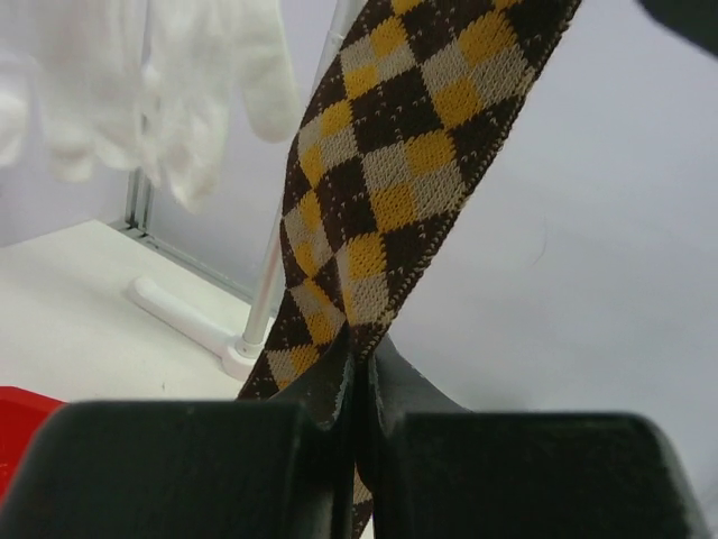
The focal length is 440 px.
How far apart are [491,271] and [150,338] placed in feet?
1.472

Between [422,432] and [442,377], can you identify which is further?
[442,377]

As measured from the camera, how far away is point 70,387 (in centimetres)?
44.4

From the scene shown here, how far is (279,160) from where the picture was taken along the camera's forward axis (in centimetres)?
65.3

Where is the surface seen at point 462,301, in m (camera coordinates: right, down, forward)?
(0.140, 0.044, 0.633)

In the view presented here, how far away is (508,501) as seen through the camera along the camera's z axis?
1.20 inches

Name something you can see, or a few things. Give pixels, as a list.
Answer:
- white glove-like cloth (168, 90)

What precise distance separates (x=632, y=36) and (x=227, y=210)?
589 millimetres

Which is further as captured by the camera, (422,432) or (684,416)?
(684,416)

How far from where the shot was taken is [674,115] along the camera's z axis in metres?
0.471

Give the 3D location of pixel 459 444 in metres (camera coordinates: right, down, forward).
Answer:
(0.007, 0.013, 0.033)

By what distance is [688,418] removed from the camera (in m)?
0.581

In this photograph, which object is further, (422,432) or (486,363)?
(486,363)

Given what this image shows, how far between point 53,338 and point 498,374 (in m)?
0.577

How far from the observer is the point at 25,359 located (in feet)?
1.479

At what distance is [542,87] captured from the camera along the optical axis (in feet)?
1.662

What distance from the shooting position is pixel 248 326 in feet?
1.702

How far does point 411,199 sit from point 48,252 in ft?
2.149
